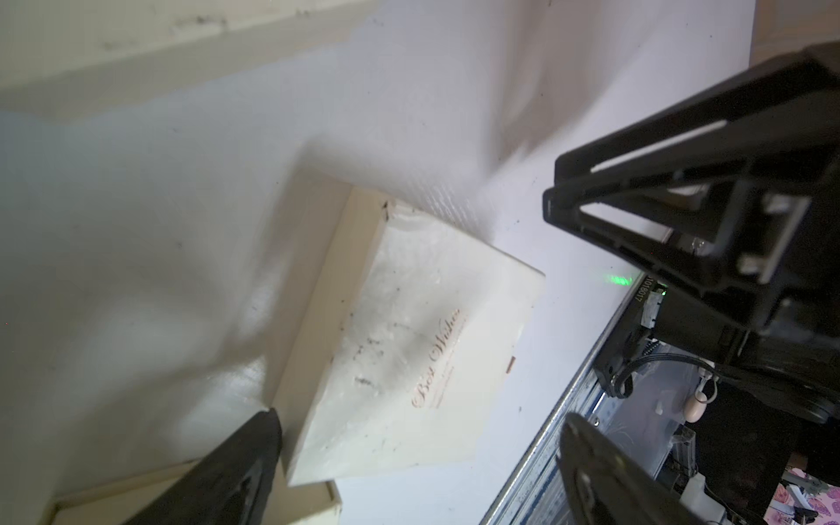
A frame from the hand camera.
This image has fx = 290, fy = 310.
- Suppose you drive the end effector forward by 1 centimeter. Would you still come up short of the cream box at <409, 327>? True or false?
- true
